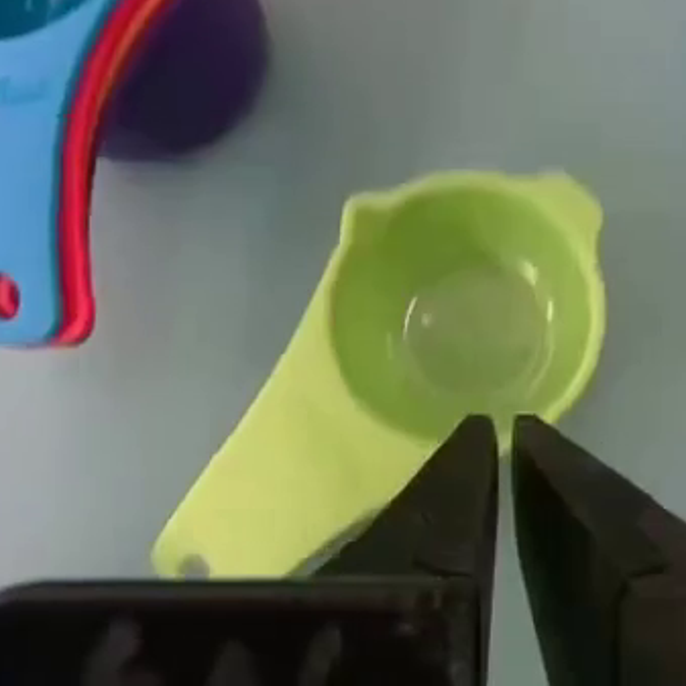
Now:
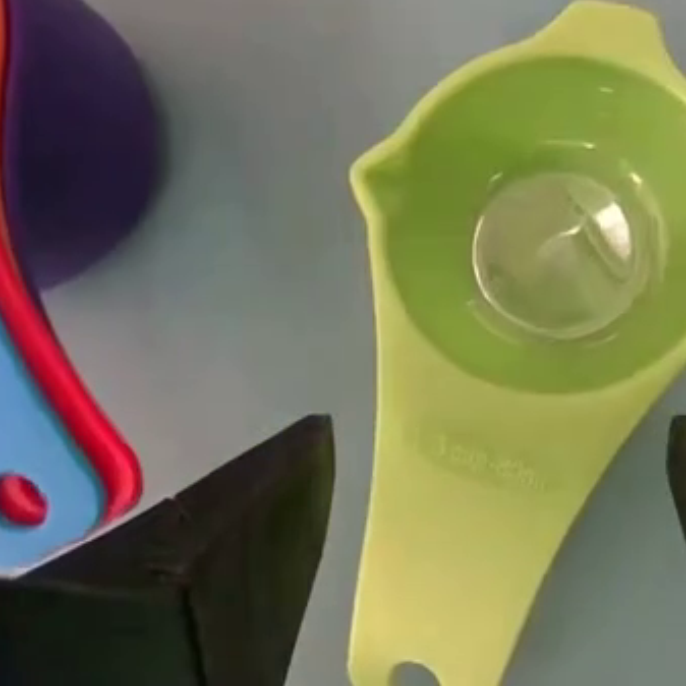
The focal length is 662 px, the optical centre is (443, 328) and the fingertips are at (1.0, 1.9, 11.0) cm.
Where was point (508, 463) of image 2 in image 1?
[331, 455]
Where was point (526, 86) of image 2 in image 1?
[504, 211]
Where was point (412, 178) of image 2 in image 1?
[390, 229]
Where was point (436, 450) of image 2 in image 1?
[296, 419]
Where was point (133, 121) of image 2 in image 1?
[237, 70]
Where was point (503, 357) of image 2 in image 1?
[381, 379]
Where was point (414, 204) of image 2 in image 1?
[383, 247]
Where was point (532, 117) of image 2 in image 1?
[502, 233]
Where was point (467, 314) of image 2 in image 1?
[380, 338]
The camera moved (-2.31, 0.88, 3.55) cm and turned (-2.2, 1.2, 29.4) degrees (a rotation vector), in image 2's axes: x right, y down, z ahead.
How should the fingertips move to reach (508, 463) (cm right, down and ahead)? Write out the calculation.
In image 1: (331, 455)
Lens distortion: small
Corrected for the turn = (331, 455) rotated by (2.2, -1.2, -29.4) degrees = (388, 472)
Parallax in x = 388 - 508 = -120 px
Pixels from centre = 388 - 443 = -55 px
Depth = (focal length * move right - pixels from centre * move ahead) / parallax = (662 * (-2.31) - (-55) * 3.55) / (-120) = (-1529.22 - (-195.25)) / (-120) = -1333.97 / (-120) = 11.1 cm
Right of the camera = (x - centre x) * depth / focal length = (508 - 443) * 11.1 / 662 = 1.1 cm
Down from the camera = (y - centre y) * depth / focal length = (463 - 328) * 11.1 / 662 = 2.3 cm
From the fingertips = (right, down, depth) - fingertips = (1.1, 2.3, 11.1) - (1.0, 1.9, 11.0) = (0.1, 0.4, 0.1) cm
Between the fingers? yes
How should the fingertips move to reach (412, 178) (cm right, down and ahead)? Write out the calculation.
In image 1: (390, 229)
Lens distortion: small
Corrected for the turn = (390, 229) rotated by (2.2, -1.2, -29.4) degrees = (328, 246)
Parallax in x = 328 - 412 = -84 px
Pixels from centre = 328 - 443 = -115 px
Depth = (focal length * move right - pixels from centre * move ahead) / parallax = (662 * (-2.31) - (-115) * 3.55) / (-84) = (-1529.22 - (-408.25)) / (-84) = -1120.97 / (-84) = 13.3 cm
Right of the camera = (x - centre x) * depth / focal length = (412 - 443) * 13.3 / 662 = -0.6 cm
Down from the camera = (y - centre y) * depth / focal length = (178 - 328) * 13.3 / 662 = -3.0 cm
From the fingertips = (right, down, depth) - fingertips = (-0.6, -3.0, 13.3) - (1.0, 1.9, 11.0) = (-1.6, -4.9, 2.3) cm
Between the fingers? no
